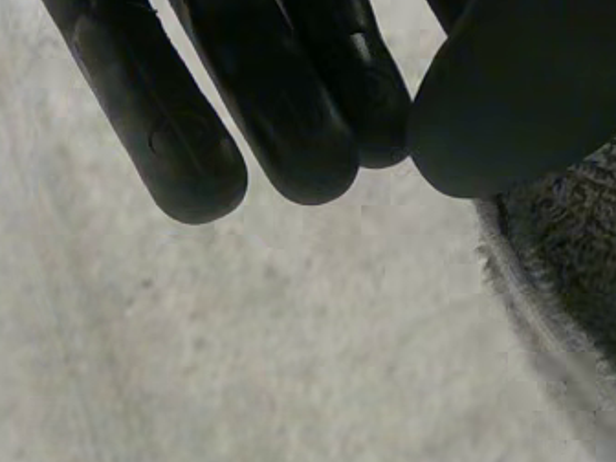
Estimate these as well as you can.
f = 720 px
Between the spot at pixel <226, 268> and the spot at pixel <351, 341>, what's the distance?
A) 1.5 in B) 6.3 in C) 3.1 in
B)
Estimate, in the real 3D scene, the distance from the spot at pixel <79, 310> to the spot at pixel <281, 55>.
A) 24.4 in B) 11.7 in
A)
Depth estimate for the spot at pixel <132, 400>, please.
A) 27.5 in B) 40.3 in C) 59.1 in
A)
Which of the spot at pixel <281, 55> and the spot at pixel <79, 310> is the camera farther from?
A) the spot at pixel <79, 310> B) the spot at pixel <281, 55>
A)
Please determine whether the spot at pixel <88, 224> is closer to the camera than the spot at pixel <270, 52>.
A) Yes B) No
B)
